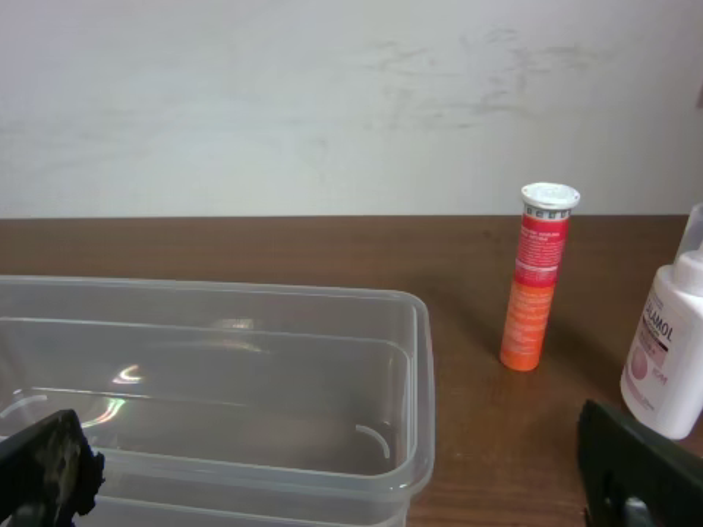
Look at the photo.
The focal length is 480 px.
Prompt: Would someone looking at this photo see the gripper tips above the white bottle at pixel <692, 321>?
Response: no

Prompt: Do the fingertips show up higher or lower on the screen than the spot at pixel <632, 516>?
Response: higher

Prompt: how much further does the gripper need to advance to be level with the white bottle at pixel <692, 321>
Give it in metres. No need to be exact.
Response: 0.15 metres

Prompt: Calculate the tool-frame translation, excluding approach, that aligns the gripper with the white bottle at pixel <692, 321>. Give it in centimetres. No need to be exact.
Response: right 20 centimetres; down 6 centimetres

